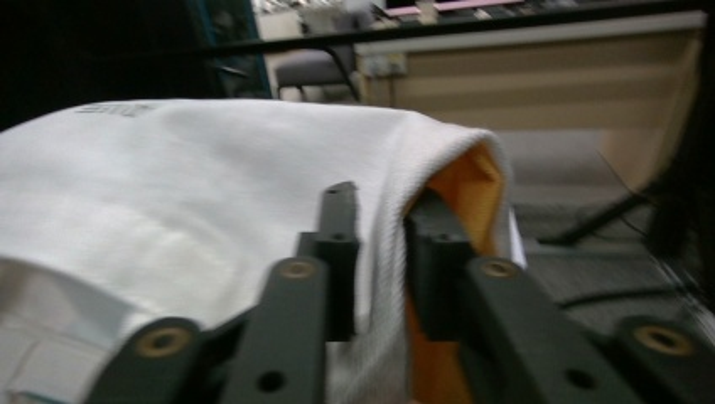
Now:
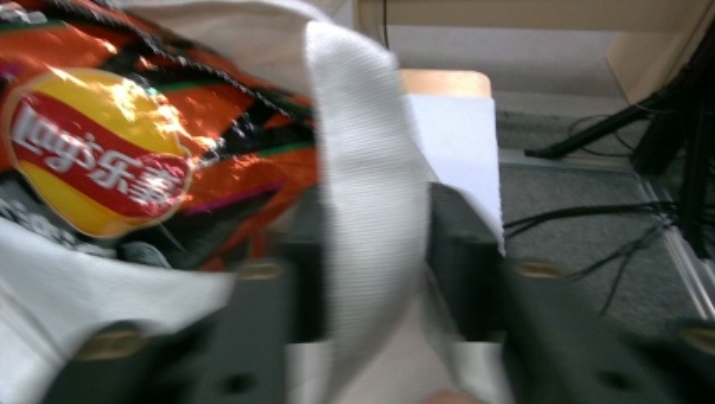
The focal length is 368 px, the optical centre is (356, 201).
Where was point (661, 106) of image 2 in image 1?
[661, 192]
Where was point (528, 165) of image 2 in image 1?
[543, 253]
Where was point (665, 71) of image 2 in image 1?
[655, 161]
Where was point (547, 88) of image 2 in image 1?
[548, 180]
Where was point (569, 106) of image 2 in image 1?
[572, 196]
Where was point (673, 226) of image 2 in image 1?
[702, 306]
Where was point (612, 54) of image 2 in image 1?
[604, 148]
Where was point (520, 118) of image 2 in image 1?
[528, 209]
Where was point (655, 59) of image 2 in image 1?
[643, 151]
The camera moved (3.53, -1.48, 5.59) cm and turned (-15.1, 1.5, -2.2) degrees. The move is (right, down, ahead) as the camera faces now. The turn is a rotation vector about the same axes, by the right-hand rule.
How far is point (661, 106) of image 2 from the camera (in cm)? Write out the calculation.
Same point in image 1: (661, 192)
Lens distortion: small
Corrected for the turn = (661, 192) rotated by (15.1, -1.5, 2.2) degrees = (658, 105)
Parallax in x = 658 - 661 = -3 px, too small to triangulate
Depth by eye: about 107.3 cm
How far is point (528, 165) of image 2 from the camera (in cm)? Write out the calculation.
Same point in image 1: (543, 253)
Lens distortion: small
Corrected for the turn = (543, 253) rotated by (15.1, -1.5, 2.2) degrees = (530, 162)
Parallax in y = 162 - 165 = -3 px, too small to triangulate
Depth by eye: about 130.7 cm
